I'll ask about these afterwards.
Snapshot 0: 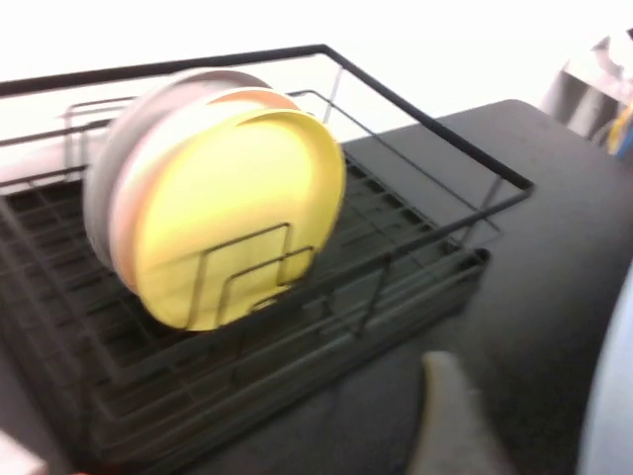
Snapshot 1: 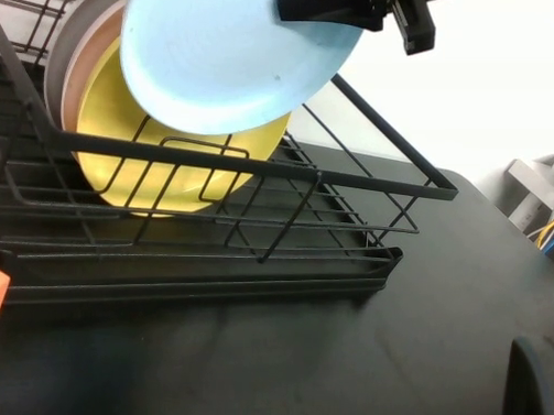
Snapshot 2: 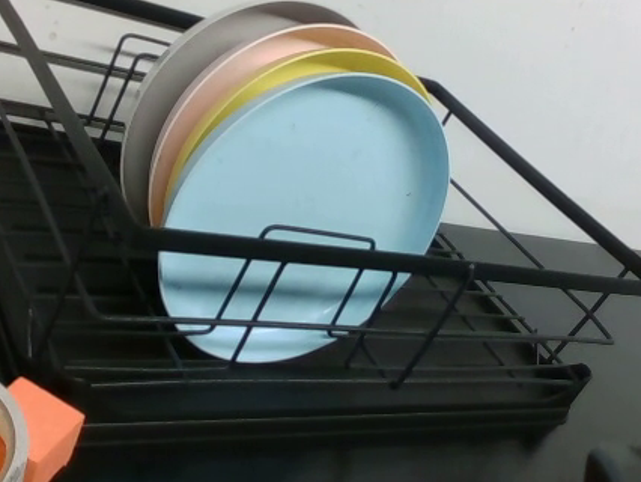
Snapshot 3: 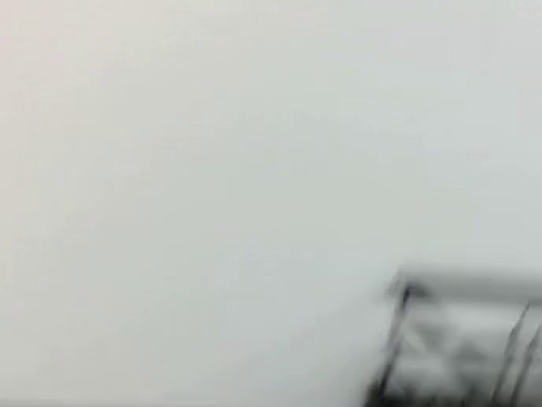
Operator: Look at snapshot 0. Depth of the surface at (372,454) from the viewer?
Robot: I'd estimate 44.5 cm.
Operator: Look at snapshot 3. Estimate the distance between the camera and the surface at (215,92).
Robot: Around 64.6 cm.
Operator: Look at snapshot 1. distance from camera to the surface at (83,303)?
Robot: That's 45.4 cm.
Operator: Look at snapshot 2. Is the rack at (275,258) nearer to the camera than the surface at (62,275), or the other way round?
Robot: Closer: the rack at (275,258)
